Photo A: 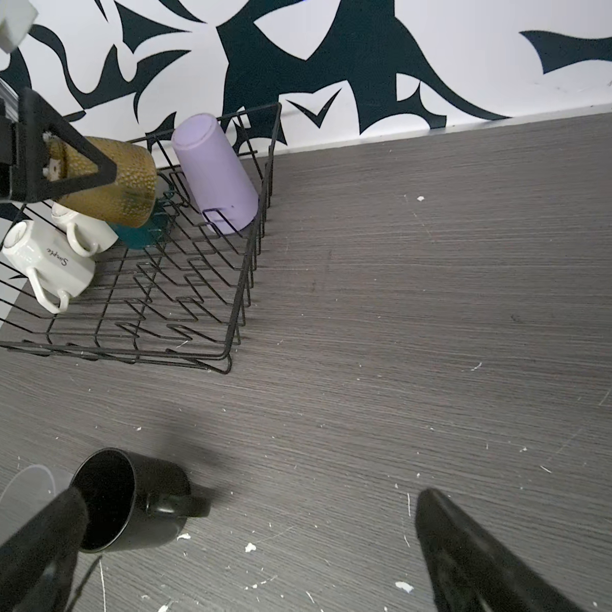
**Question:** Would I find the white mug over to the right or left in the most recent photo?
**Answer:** left

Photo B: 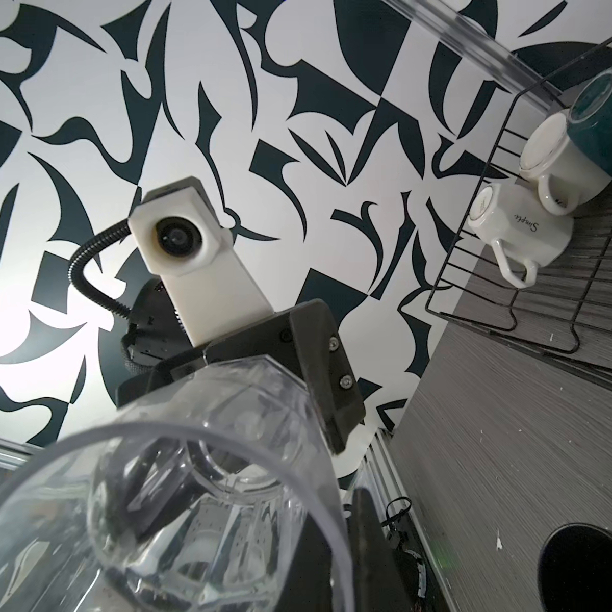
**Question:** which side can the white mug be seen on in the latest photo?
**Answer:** right

